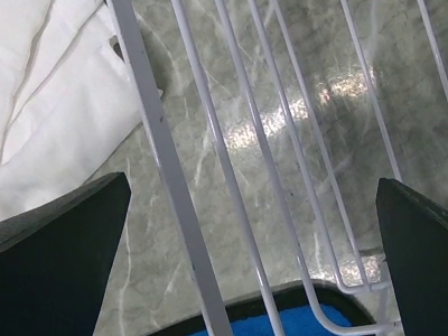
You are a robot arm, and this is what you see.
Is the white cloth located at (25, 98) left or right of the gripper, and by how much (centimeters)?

Left by 15 centimetres

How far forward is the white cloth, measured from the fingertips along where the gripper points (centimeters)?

11 centimetres

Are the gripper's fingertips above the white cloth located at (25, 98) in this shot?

No

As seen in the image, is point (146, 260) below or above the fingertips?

Below

